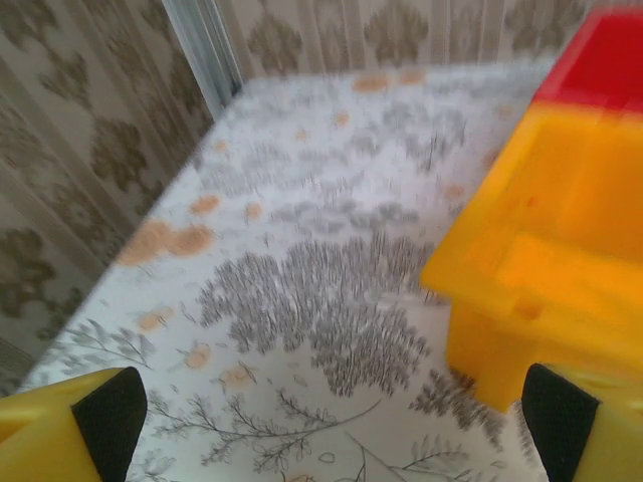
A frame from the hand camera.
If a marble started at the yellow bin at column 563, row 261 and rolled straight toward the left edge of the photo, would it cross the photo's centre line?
yes
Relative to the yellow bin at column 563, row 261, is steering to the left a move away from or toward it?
away from
